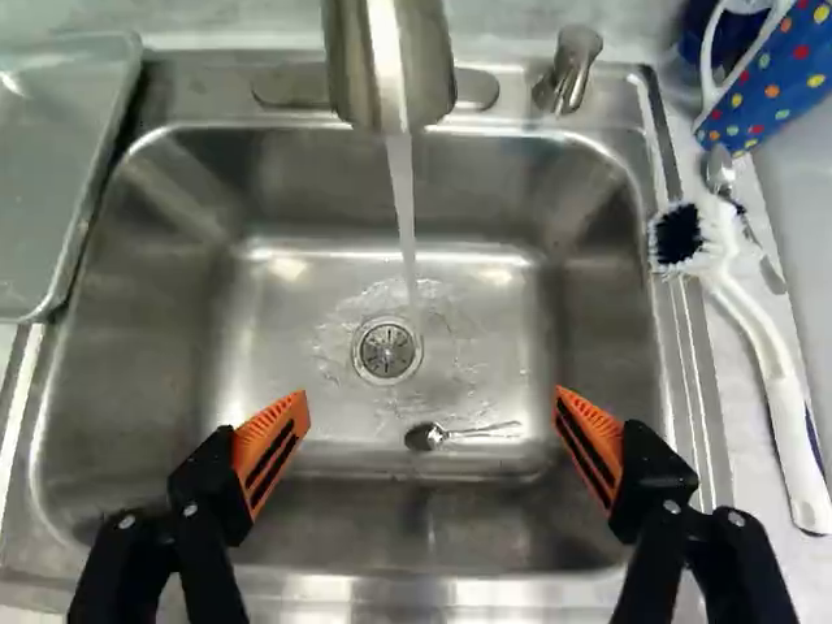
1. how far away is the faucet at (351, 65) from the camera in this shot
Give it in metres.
0.115
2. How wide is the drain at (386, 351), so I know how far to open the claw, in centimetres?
9.9
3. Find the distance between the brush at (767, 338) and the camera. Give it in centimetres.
25.9
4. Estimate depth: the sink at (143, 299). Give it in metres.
0.336
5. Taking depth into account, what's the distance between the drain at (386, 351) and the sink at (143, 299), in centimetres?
30.1
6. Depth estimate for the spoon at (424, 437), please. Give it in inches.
18.2
